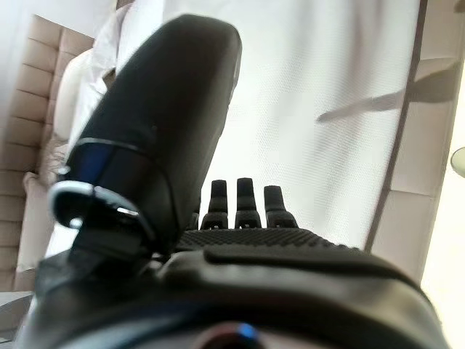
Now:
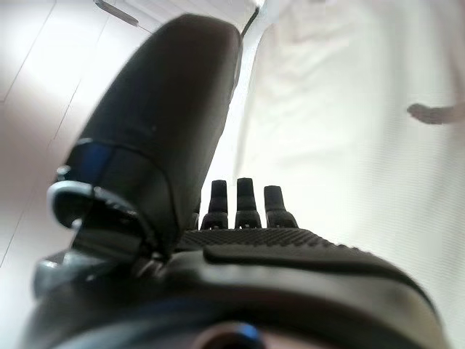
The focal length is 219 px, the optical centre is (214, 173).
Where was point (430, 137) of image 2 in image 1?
[325, 94]
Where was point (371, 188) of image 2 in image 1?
[266, 146]
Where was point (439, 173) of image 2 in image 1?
[326, 132]
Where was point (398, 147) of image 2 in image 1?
[295, 104]
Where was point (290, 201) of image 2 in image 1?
hidden
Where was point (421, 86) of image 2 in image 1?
[327, 34]
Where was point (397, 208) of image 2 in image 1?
[286, 166]
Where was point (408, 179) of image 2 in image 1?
[299, 137]
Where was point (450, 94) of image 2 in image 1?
[352, 46]
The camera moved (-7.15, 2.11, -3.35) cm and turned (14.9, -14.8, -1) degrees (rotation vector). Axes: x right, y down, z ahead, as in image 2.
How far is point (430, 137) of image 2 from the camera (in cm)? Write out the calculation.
Match in image 1: (325, 94)
Lens distortion: small
Corrected for the turn = (325, 94) rotated by (-14.9, 14.8, 1) degrees = (400, 148)
Disparity in x = 400 − 430 = -30 px
Pixels from centre = 400 − 214 = 186 px
Depth = (focal length × move right − pixels from centre × move ahead) / disparity = (219 × (-7.15) − 186 × (-3.35)) / (-30) = (-1565.85 − (-623.1)) / (-30) = -942.75 / (-30) = 31.4 cm
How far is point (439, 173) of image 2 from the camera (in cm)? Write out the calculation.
Match in image 1: (326, 132)
Lens distortion: small
Corrected for the turn = (326, 132) rotated by (-14.9, 14.8, 1) degrees = (408, 190)
Disparity in x = 408 − 439 = -31 px
Pixels from centre = 408 − 214 = 194 px
Depth = (focal length × move right − pixels from centre × move ahead) / disparity = (219 × (-7.15) − 194 × (-3.35)) / (-31) = (-1565.85 − (-649.9)) / (-31) = -915.95 / (-31) = 29.5 cm
